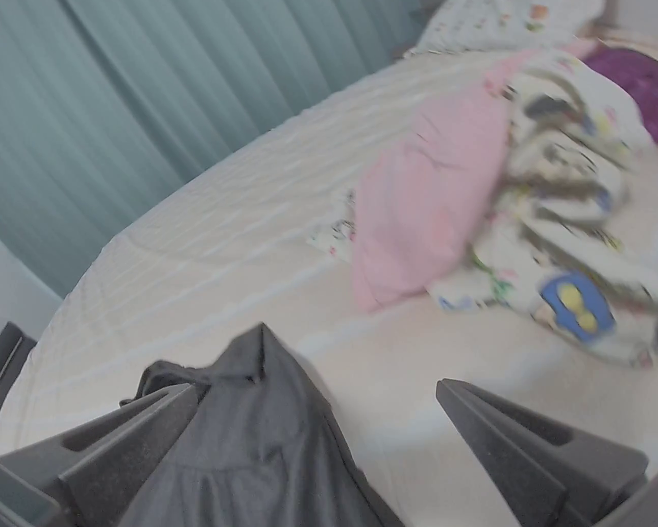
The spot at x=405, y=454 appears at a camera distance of 11.5 cm.
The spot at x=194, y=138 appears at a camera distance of 116.5 cm.
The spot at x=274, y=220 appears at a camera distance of 34.9 cm.
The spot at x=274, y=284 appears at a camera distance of 25.5 cm.
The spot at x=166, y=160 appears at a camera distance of 119.8 cm.
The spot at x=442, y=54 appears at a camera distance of 66.1 cm.
